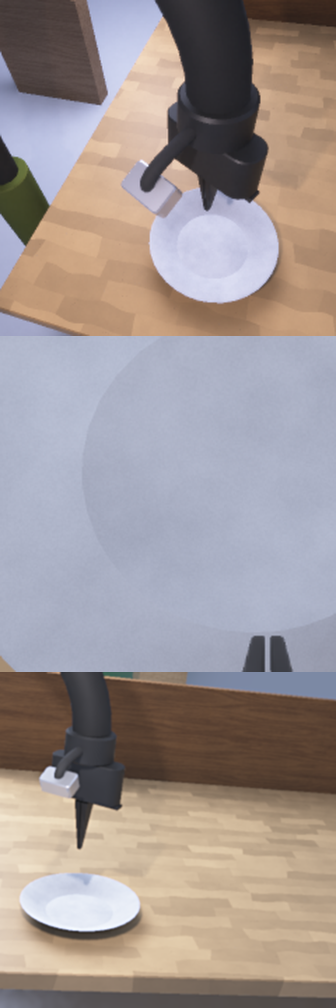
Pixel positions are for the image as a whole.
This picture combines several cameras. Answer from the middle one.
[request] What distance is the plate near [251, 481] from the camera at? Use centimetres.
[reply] 26
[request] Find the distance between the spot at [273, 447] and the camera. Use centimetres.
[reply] 25
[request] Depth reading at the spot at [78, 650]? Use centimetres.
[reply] 27
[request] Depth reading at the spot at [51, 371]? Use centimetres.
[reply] 24
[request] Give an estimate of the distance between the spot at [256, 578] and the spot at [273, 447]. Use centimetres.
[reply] 5
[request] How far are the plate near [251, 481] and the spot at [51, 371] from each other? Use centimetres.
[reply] 7
